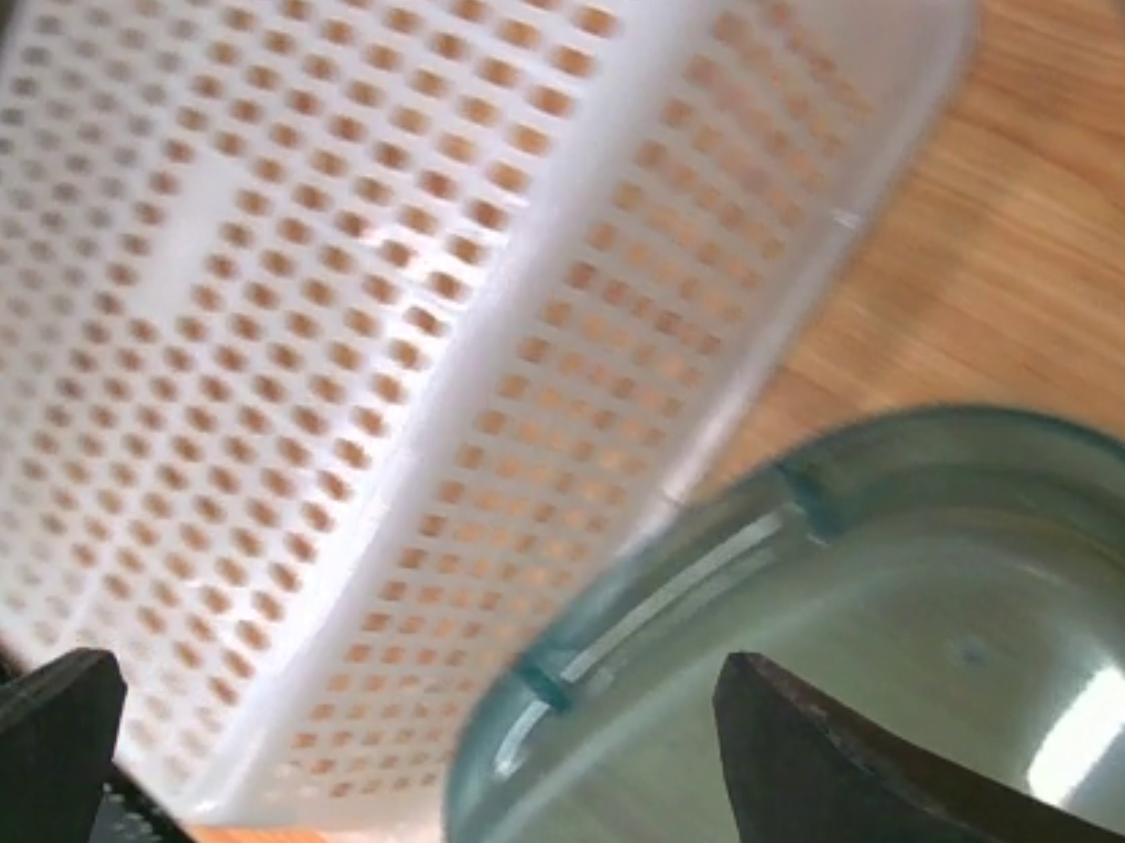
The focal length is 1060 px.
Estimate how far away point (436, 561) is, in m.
0.276
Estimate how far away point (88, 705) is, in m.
0.139
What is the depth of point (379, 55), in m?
0.261
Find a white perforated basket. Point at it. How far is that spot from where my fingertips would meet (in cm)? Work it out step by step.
Where the fingertips would meet: pixel (413, 677), depth: about 14.9 cm
White perforated basket: pixel (384, 300), depth: about 26.2 cm
Ahead = object depth - fingertip depth = 26.2 - 14.9 = 11.3 cm
Right of the fingertips: about -1.2 cm
Down from the fingertips: about -7.8 cm
Straight-line distance = sqrt(ahead^2 + right^2 + down^2) = sqrt(11.3^2 + (-1.2)^2 + (-7.8)^2) = 13.8 cm
